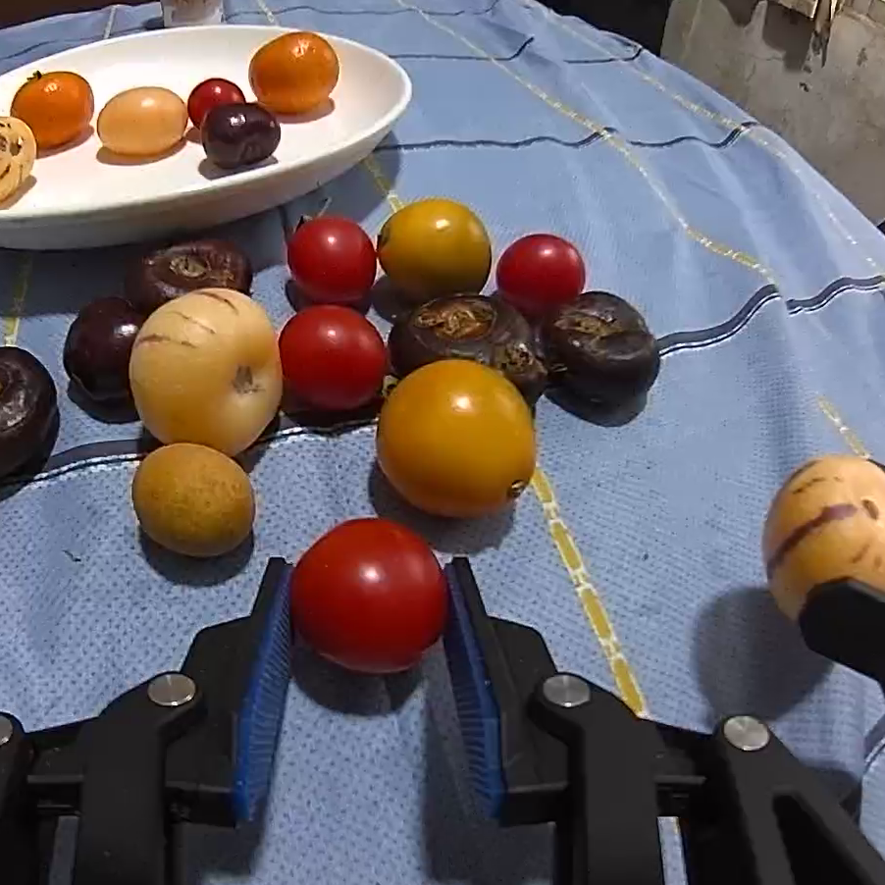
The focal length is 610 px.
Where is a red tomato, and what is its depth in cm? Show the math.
Position in the image: (366, 595)
Edge pixels: (312, 544), (427, 646)
Size in the image = sqrt((427 - 312)^2 + (646 - 544)^2) = 154 px
True size ≈ 2.9 cm
Distance from the camera = focal length * true size / size in the image = 610 * 2.9 / 154 = 11.5 cm
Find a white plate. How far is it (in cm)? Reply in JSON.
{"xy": [72, 214], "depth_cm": 16.8}
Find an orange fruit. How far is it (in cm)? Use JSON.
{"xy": [50, 103], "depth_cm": 23.5}
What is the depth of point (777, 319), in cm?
20.6
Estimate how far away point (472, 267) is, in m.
0.188
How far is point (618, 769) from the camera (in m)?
0.059
